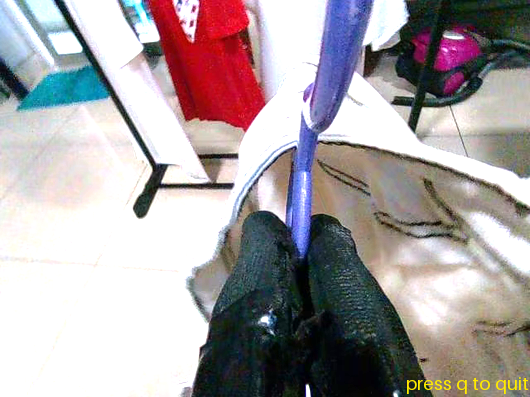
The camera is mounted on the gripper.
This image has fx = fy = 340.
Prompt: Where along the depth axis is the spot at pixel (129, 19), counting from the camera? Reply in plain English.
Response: I'd estimate 0.669 m.

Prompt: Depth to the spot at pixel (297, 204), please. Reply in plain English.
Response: I'd estimate 0.086 m.

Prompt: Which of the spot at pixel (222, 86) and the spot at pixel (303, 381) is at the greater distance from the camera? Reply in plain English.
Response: That would be the spot at pixel (222, 86).

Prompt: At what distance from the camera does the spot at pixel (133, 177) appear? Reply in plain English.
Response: Depth: 1.116 m.

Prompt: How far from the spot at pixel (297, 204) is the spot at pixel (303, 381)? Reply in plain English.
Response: My estimate is 0.040 m.

